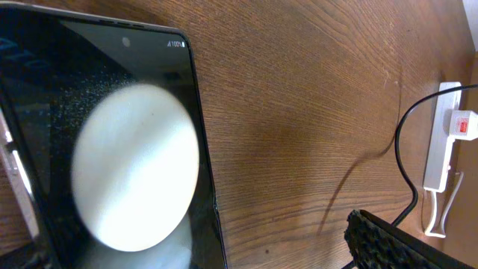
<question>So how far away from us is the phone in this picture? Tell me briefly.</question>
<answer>Depth: 7.8 centimetres.</answer>
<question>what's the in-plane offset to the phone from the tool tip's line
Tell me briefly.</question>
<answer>Roughly 4.2 centimetres to the left and 3.2 centimetres up.</answer>
